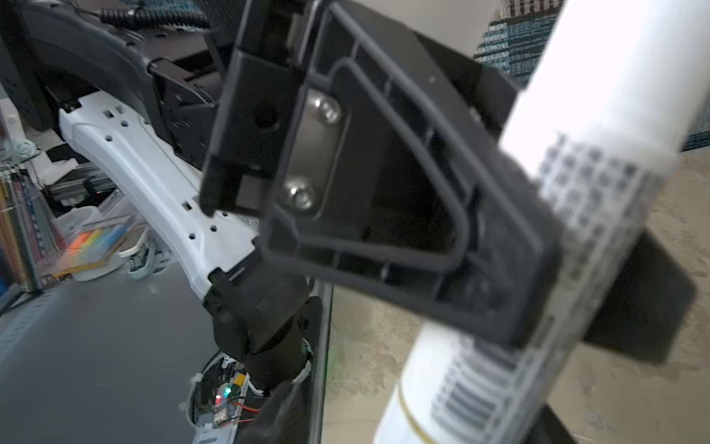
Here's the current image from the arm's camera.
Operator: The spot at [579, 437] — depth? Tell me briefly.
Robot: It's about 0.332m away.
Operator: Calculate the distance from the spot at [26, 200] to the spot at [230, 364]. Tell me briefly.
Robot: About 0.466m apart.
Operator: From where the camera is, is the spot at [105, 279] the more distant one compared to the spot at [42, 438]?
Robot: yep
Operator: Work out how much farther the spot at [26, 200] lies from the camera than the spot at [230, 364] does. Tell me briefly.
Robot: The spot at [26, 200] sits 0.206m further back.
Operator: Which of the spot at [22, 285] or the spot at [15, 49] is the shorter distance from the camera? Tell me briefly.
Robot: Going with the spot at [15, 49].
